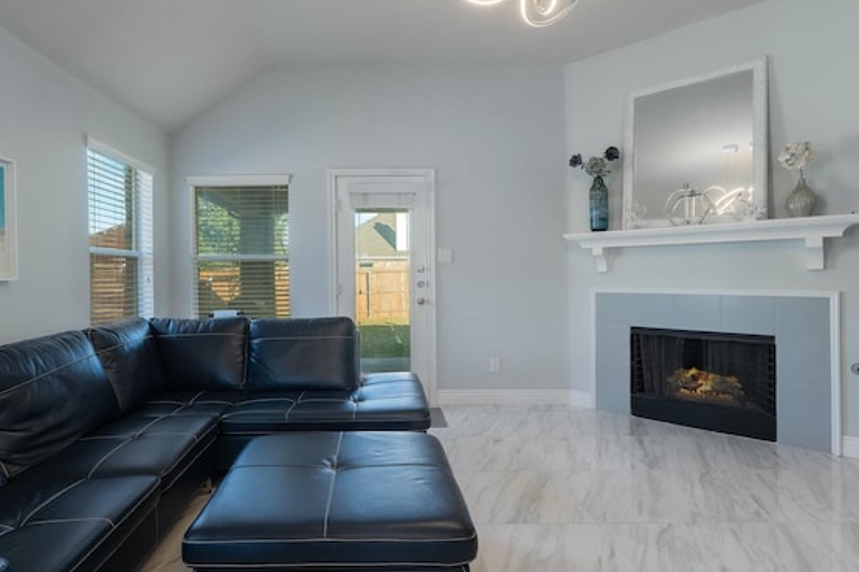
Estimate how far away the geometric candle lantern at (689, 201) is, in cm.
319.9
